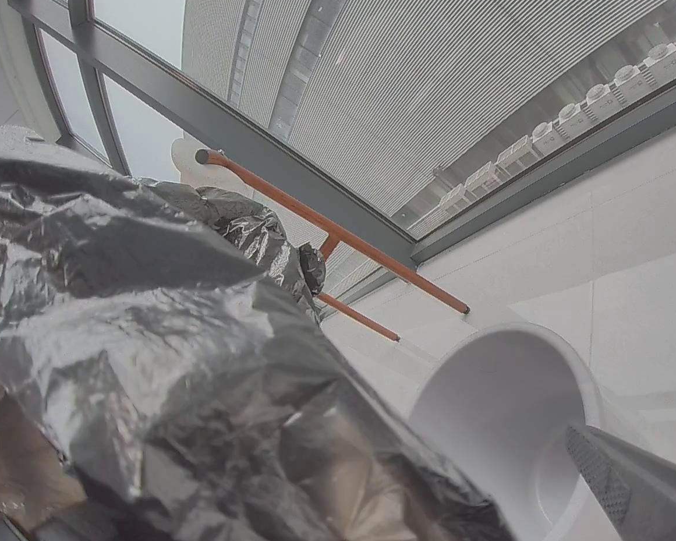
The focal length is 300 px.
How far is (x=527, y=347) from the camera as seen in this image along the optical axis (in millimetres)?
233

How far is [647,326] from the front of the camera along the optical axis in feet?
0.861

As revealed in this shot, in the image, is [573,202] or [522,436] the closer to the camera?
[522,436]

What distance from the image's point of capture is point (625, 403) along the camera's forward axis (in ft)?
0.799

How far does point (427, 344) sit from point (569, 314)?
1.398 ft

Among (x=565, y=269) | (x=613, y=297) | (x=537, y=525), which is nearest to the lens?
(x=537, y=525)

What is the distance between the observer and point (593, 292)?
38.3cm

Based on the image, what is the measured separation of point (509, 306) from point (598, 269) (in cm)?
21.0

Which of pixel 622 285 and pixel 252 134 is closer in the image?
pixel 622 285

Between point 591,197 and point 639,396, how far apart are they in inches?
17.87

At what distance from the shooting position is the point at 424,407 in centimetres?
29.6

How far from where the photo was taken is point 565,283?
451 millimetres

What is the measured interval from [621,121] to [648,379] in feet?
1.839

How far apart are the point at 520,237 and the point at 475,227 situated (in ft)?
0.703

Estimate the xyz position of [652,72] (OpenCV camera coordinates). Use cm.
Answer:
(64.1, -46.0, 35.6)

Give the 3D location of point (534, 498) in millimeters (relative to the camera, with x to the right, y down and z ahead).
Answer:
(243, 310, 283)

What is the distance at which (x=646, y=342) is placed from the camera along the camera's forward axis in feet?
0.833

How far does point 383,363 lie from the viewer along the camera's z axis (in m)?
0.963

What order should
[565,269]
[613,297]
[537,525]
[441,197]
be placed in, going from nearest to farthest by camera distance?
[537,525] < [613,297] < [565,269] < [441,197]

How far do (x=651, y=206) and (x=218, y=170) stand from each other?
797 mm

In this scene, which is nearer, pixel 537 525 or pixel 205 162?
pixel 537 525

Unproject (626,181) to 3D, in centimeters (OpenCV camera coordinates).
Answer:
(56.0, -19.1, 41.5)

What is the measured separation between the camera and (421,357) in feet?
2.540
